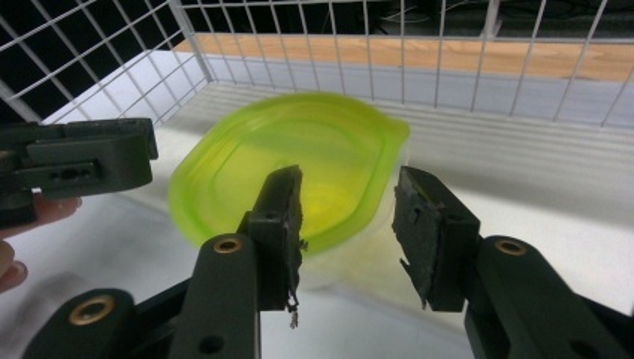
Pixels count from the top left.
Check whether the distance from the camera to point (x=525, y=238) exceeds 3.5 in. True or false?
True.

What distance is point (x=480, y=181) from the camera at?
19.6 cm.

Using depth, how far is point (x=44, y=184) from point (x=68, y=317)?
10.4 cm.

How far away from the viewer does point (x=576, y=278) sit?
14.9 cm.

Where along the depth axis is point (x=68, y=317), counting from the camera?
5.2 cm.

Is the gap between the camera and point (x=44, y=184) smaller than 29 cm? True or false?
True.

